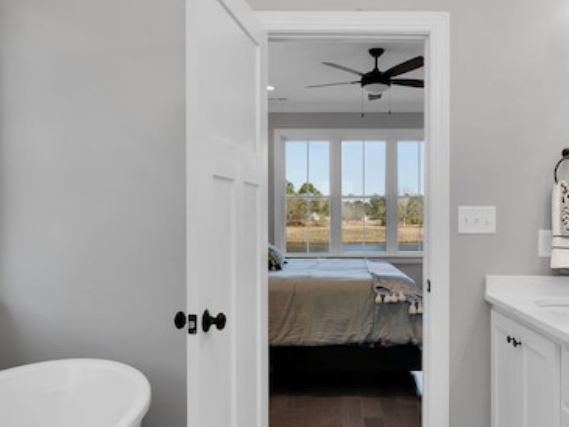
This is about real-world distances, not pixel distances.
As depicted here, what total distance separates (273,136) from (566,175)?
14.2 feet

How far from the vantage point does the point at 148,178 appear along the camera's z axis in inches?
85.0

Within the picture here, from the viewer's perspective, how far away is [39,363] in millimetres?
1989

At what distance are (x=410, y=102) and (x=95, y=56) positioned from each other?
406 cm

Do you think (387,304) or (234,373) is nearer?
(234,373)

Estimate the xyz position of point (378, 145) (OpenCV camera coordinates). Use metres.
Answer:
(1.22, -0.87, 5.98)

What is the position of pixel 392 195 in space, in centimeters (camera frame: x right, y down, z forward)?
(139, -23, 593)

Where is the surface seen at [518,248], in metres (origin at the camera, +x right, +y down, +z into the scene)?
(1.05, 0.16, 2.00)

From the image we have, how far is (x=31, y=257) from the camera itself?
2229 millimetres

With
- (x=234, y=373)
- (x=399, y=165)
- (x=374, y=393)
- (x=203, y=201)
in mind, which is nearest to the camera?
(x=203, y=201)

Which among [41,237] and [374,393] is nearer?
[41,237]

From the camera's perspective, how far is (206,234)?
1.39m

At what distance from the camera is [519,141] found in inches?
78.5

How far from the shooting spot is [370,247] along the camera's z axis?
596 cm

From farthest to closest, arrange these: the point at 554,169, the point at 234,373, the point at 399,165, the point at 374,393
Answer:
1. the point at 399,165
2. the point at 374,393
3. the point at 554,169
4. the point at 234,373

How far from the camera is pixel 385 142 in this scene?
5.95 meters

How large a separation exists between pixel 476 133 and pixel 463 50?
1.20ft

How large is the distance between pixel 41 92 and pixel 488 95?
1.96m

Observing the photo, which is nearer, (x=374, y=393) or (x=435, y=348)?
(x=435, y=348)

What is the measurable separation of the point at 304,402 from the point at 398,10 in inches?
93.8

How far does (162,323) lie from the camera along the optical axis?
215 centimetres

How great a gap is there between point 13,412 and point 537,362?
1.90m

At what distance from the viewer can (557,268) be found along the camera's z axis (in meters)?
1.94
